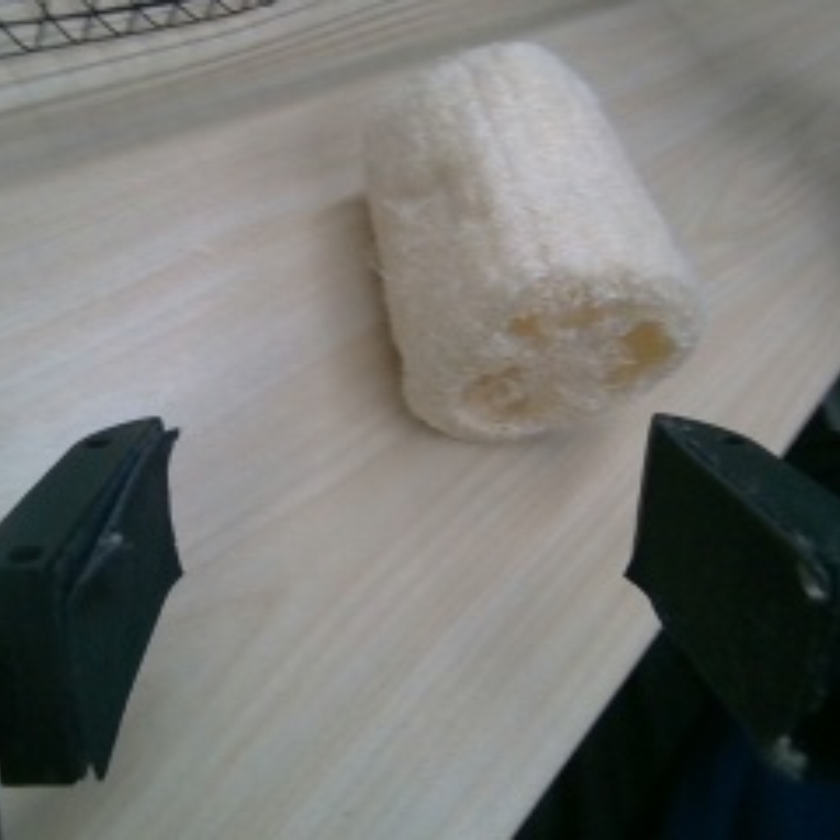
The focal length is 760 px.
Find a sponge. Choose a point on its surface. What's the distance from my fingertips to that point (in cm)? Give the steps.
Where the fingertips would meet: pixel (397, 470), depth ≈ 11.4 cm
Sponge: pixel (540, 288), depth ≈ 14.2 cm
Ahead = object depth - fingertip depth = 14.2 - 11.4 = 2.8 cm
Right of the fingertips ≈ 2.9 cm
Down from the fingertips ≈ -3.2 cm
Distance = √(ahead² + right² + down²) = √(2.8² + 2.9² + (-3.2)²) = 5.1 cm
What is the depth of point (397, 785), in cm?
15.1
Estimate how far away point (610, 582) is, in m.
0.194
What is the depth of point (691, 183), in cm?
29.5
